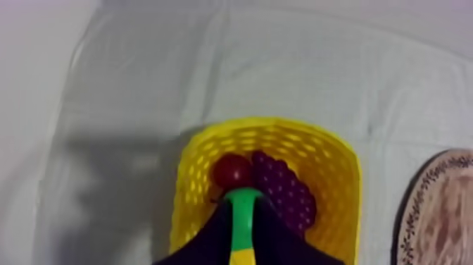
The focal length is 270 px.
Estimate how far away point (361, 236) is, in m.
0.349
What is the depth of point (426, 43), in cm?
43.9
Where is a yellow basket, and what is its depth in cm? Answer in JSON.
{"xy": [331, 162], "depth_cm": 30.2}
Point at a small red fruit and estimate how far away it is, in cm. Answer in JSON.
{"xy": [231, 169], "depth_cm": 33.3}
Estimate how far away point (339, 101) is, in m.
0.404
